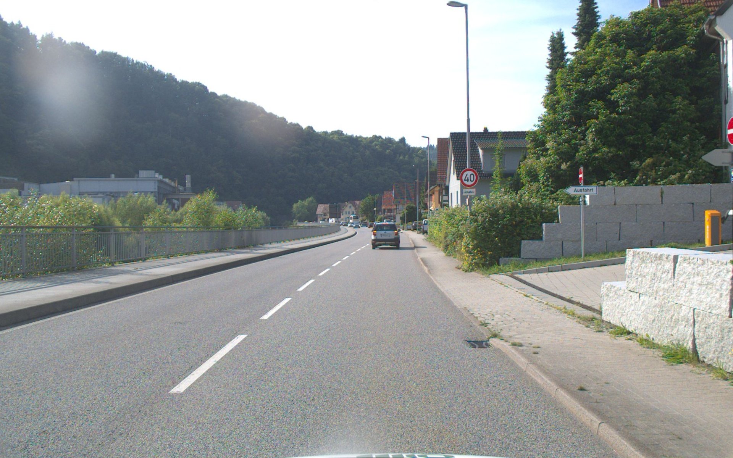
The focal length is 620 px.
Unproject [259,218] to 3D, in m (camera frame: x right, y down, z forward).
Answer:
(-6.98, -0.41, 38.20)

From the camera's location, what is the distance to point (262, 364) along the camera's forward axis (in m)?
6.76

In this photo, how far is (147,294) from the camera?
1387 centimetres

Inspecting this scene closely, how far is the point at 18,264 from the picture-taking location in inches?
581

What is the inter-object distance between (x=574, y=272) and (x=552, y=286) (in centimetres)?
222

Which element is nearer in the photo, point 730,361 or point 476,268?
point 730,361

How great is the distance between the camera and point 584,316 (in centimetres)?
928

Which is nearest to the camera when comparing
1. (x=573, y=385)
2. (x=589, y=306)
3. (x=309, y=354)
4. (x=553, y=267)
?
(x=573, y=385)

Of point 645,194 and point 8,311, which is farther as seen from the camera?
point 645,194

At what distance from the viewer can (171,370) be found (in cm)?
645

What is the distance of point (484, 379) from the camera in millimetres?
6276

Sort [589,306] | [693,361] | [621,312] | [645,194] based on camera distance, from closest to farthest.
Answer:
1. [693,361]
2. [621,312]
3. [589,306]
4. [645,194]

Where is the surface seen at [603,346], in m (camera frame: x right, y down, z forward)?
(2.73, 1.36, 7.27)

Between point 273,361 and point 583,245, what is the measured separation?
40.6 feet

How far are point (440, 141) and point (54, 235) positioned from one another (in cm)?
6307

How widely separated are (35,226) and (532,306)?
13.5 m

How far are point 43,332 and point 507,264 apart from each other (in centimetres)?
1262

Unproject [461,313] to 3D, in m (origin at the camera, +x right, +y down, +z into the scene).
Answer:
(1.56, 1.48, 10.82)

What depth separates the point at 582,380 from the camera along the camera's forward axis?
5880mm

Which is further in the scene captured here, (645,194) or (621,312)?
(645,194)

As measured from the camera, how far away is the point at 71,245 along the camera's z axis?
56.4 feet

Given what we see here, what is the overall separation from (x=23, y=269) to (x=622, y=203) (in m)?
16.1

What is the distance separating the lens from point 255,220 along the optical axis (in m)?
37.8
